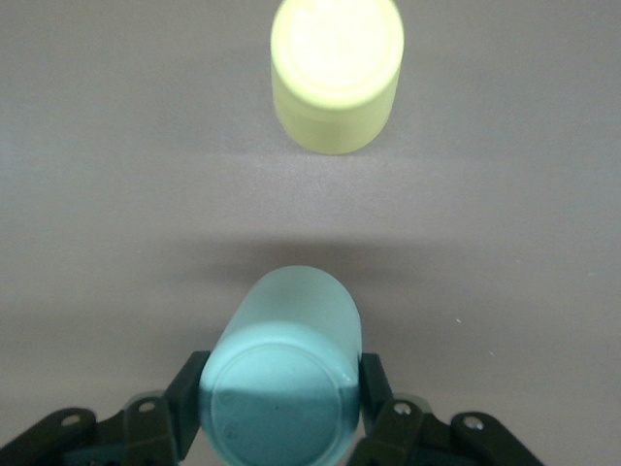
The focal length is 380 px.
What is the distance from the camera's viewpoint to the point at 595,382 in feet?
0.812

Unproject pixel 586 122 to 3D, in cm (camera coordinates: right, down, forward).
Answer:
(17.2, -7.0, 23.4)

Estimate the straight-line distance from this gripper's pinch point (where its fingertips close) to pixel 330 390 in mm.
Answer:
50

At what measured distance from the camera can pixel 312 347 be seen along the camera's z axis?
0.118 meters

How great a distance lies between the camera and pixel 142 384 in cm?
25.7

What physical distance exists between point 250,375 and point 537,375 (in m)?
0.219

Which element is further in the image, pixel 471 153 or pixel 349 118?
pixel 471 153

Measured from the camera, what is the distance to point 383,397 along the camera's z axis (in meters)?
0.120

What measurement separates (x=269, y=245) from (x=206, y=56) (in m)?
0.127

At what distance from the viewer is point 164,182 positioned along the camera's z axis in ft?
0.803

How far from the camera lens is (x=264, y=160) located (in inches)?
9.53

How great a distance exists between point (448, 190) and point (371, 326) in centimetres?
10.2

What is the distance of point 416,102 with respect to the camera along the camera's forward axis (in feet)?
0.776

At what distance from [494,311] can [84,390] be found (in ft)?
0.931

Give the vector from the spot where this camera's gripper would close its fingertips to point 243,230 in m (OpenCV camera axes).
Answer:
(-0.035, -0.062, 0.082)

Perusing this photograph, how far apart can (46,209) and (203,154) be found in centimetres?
11.3

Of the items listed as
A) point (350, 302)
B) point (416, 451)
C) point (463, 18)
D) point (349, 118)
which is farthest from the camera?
point (463, 18)

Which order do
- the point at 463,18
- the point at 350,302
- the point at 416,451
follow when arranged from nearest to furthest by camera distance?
the point at 416,451
the point at 350,302
the point at 463,18

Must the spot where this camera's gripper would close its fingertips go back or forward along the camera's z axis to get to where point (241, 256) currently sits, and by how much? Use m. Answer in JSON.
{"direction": "forward", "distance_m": 0.084}

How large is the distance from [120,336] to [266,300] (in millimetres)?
159

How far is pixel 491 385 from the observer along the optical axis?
250mm

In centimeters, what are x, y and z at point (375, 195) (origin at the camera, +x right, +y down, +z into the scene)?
(4.0, -2.5, 24.2)

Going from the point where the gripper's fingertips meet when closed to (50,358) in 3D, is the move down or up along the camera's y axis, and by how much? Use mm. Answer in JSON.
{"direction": "down", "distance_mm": 26}

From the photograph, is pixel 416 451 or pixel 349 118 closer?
pixel 416 451

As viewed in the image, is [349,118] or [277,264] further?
[277,264]

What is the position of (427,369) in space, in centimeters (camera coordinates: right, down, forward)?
(7.6, 9.0, 25.0)

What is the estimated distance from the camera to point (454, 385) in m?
0.250
